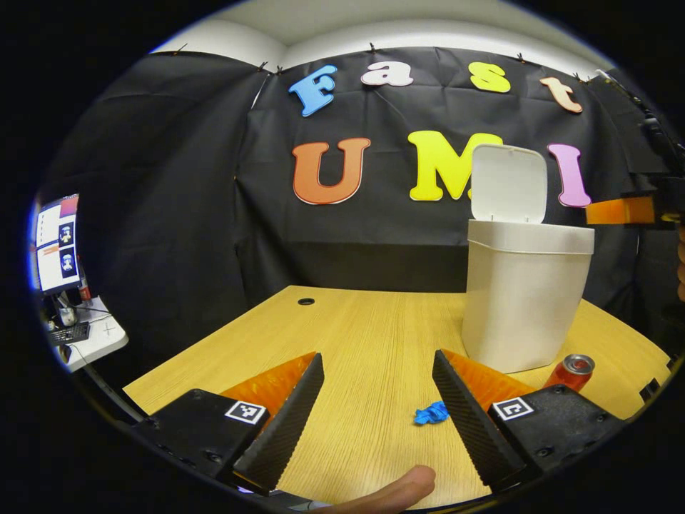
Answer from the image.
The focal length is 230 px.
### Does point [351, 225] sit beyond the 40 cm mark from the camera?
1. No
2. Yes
2

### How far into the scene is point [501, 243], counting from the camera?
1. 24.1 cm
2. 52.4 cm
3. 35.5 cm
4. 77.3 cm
1

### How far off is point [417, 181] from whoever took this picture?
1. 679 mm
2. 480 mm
1

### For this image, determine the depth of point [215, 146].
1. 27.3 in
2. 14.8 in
1

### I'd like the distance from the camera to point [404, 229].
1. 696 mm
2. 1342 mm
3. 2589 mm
1

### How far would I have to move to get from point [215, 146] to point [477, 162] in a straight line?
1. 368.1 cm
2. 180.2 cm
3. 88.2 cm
3

